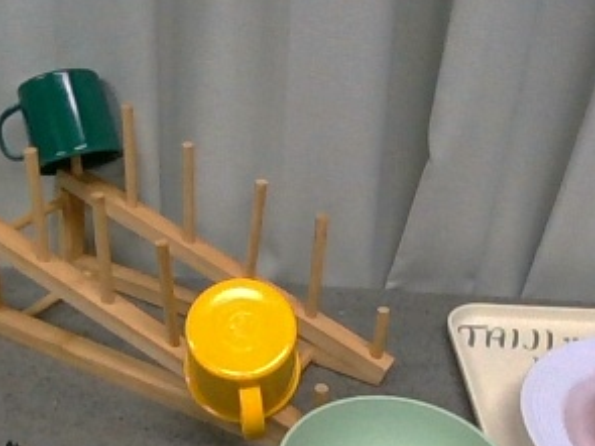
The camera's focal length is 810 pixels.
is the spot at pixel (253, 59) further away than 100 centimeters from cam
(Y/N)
N
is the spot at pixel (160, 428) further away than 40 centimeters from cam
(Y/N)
Y
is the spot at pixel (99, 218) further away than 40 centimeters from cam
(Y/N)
Y
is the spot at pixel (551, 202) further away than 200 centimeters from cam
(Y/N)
N
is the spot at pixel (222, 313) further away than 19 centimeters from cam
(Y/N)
Y
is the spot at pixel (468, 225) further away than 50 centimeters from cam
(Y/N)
Y
